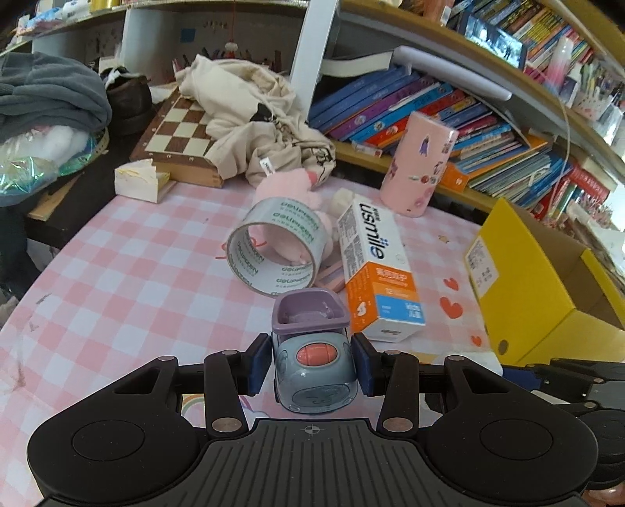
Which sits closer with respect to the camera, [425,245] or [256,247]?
[256,247]

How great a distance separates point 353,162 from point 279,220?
1.126 ft

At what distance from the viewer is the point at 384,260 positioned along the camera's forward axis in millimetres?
267

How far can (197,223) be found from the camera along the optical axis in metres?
0.328

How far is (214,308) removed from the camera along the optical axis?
0.815 ft

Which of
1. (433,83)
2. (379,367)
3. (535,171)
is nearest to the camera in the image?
(379,367)

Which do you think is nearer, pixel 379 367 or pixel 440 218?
pixel 379 367

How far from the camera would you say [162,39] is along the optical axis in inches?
19.36

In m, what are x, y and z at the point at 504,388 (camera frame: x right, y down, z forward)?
(0.056, 0.035, 0.067)

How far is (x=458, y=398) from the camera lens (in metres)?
0.067

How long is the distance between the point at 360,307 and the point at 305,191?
0.442ft

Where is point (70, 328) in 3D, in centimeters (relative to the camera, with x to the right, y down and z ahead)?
(-21.5, 5.2, 18.7)

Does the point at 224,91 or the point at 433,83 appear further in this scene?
the point at 433,83

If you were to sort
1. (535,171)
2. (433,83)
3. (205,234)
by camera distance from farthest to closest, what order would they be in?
(535,171) → (433,83) → (205,234)

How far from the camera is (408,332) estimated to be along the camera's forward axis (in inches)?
9.74

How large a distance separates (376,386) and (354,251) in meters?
0.192

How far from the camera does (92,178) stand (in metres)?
0.310

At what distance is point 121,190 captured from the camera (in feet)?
1.073

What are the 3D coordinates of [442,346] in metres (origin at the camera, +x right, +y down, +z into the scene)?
(0.134, 0.080, 0.276)

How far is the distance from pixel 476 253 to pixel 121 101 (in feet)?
1.927

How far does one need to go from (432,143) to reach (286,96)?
231 mm

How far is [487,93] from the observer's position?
381 mm

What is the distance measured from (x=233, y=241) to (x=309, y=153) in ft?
0.863
